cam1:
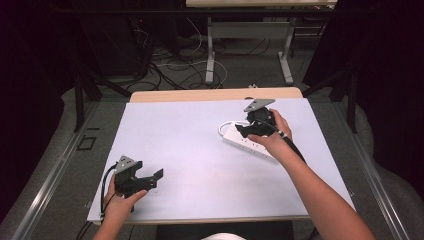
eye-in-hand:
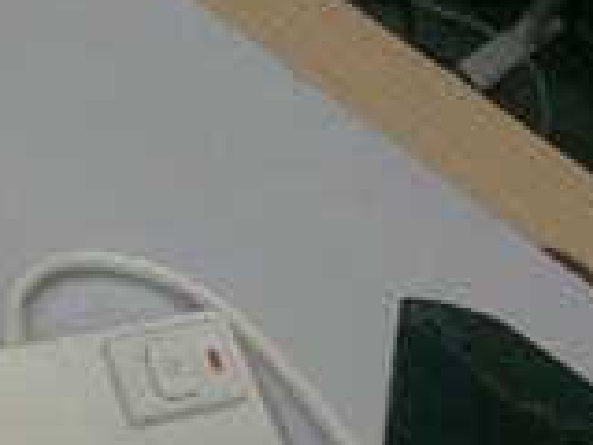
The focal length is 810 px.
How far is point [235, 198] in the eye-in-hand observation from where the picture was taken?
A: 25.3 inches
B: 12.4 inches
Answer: B
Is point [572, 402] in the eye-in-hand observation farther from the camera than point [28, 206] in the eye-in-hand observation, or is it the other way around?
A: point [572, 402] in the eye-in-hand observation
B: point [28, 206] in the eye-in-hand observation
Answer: B
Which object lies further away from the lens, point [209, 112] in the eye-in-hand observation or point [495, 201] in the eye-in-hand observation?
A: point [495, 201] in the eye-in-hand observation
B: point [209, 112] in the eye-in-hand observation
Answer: A
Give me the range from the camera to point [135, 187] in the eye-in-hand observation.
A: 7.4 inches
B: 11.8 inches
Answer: B
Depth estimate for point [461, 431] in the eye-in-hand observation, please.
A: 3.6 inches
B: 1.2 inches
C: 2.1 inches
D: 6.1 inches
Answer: A
